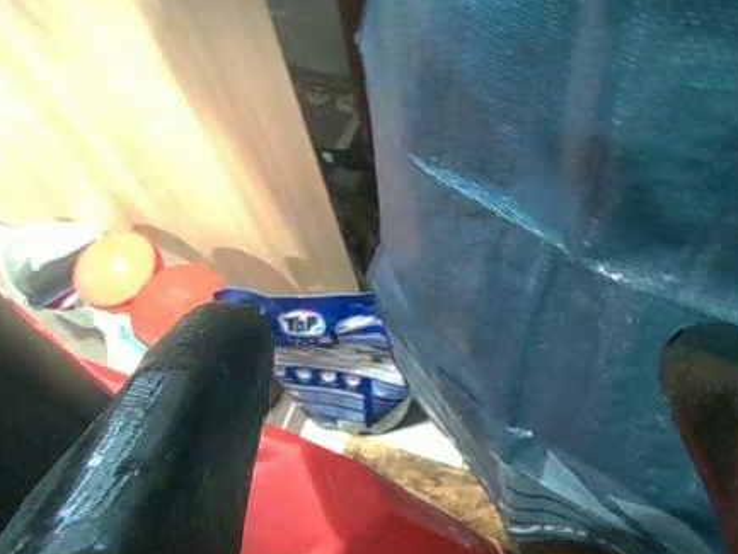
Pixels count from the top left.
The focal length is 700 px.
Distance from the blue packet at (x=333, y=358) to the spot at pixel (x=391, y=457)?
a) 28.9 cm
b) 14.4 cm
b
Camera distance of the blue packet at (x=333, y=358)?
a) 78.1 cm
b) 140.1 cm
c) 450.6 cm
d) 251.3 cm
a
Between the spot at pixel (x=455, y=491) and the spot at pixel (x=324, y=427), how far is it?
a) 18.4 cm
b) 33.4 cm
a
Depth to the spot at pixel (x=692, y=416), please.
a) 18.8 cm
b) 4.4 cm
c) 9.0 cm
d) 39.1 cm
c
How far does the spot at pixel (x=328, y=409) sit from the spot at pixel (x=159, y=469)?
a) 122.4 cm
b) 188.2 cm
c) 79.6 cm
c
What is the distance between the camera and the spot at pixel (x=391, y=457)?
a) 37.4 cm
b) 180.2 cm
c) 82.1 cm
c
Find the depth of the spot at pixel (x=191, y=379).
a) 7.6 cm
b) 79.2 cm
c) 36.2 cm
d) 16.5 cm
a
